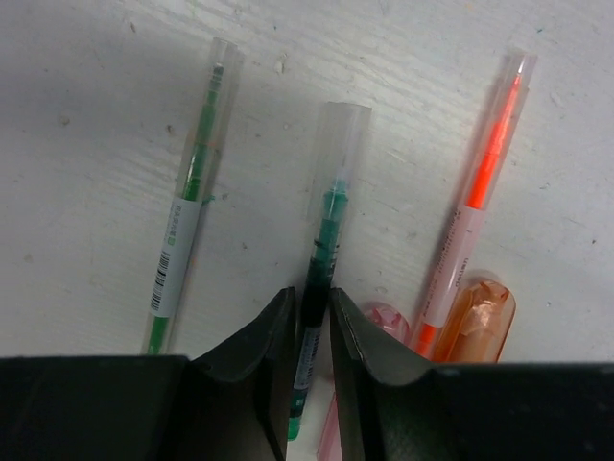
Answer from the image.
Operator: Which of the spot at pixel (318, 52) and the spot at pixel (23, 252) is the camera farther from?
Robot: spot at pixel (23, 252)
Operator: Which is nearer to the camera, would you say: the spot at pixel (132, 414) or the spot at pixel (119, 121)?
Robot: spot at pixel (132, 414)
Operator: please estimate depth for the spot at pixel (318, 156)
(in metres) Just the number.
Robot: 0.135
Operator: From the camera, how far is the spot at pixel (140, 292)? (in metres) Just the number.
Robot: 0.150
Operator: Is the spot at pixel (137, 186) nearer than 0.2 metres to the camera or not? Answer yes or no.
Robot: Yes
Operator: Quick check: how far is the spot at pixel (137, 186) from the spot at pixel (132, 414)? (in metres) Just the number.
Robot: 0.122
